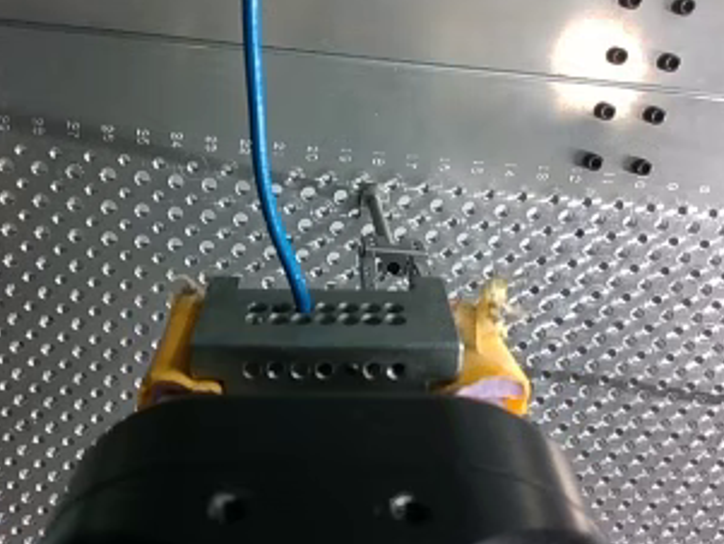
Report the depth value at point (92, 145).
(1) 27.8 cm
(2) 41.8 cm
2
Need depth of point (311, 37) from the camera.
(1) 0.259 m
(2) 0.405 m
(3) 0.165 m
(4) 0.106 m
2
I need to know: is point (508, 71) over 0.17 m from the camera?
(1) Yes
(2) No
1
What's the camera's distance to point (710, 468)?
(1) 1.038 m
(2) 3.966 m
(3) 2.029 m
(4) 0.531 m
4
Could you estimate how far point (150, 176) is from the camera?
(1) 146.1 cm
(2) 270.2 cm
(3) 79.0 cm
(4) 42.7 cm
4
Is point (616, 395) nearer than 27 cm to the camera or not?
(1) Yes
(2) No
2
